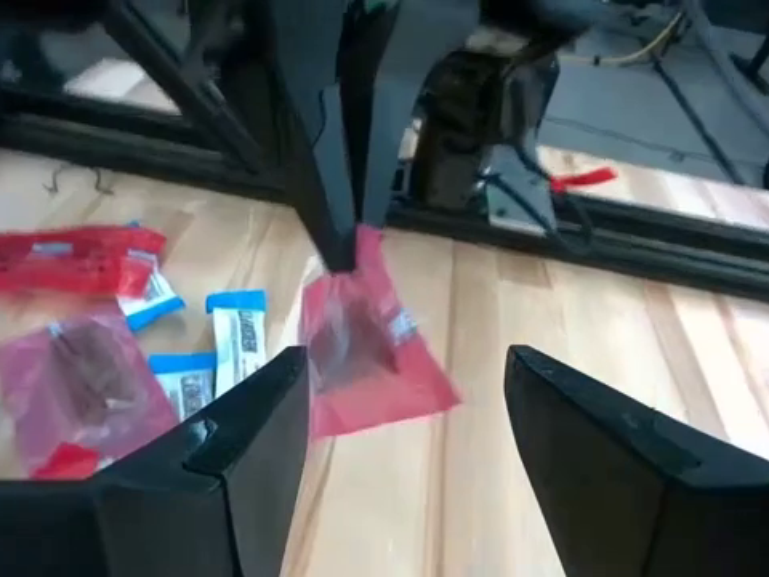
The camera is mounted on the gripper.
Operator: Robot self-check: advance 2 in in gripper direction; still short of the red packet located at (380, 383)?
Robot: no
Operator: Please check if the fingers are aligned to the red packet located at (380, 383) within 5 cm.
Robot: yes
